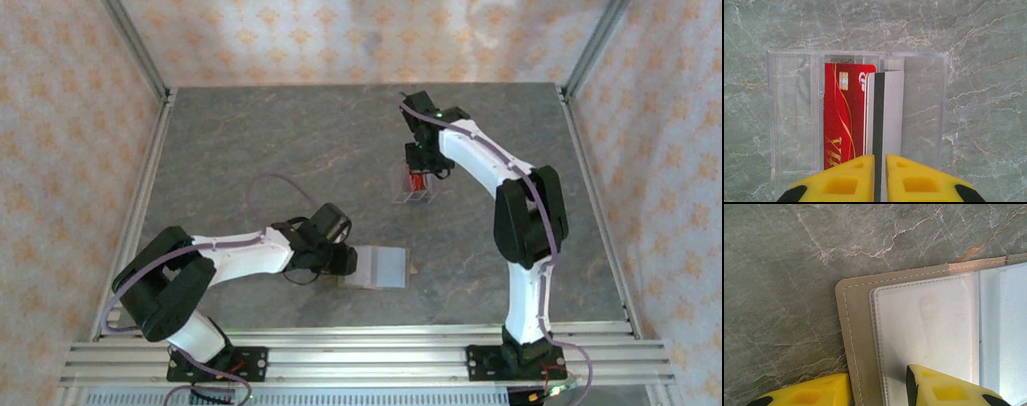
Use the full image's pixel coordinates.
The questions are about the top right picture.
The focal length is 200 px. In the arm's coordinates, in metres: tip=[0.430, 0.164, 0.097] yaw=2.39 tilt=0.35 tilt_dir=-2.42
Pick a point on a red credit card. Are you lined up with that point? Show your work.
Red credit card: pixel (844, 115)
Spot straight below the gripper: (878, 142)
Error right in the picture: about -0.021 m
Error up in the picture: about 0.015 m
Picture right, in the arm's axes = (cos(yaw), sin(yaw)) = (cos(2.39), sin(2.39)) = (-0.731, 0.683)
Picture up, in the arm's axes = (-sin(yaw), cos(yaw)) = (-0.683, -0.731)
Move = error right * picture right + error up * picture up = -0.021 * (-0.731, 0.683) + 0.015 * (-0.683, -0.731) = (0.005, -0.025) m
Goal = tip + move = (0.430, 0.164) + (0.005, -0.025) = (0.435, 0.139) m
Length of the move = sqrt(0.005^2 + (-0.025)^2) = 0.025 m
Lined up (within 0.02 m)? 0.025 >= 0.02, so no
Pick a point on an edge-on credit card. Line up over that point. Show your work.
Edge-on credit card: pixel (877, 115)
Spot straight below the gripper: (878, 142)
Error right in the picture: about 0.000 m
Error up in the picture: about 0.016 m
Picture right, in the arm's axes = (cos(yaw), sin(yaw)) = (cos(2.39), sin(2.39)) = (-0.731, 0.683)
Picture up, in the arm's axes = (-sin(yaw), cos(yaw)) = (-0.683, -0.731)
Move = error right * picture right + error up * picture up = 0.000 * (-0.731, 0.683) + 0.016 * (-0.683, -0.731) = (-0.011, -0.012) m
Goal = tip + move = (0.430, 0.164) + (-0.011, -0.012) = (0.419, 0.152) m
Length of the move = sqrt((-0.011)^2 + (-0.012)^2) = 0.016 m
Lined up to begin with (within 0.02 m)? 0.016 < 0.02, so yes
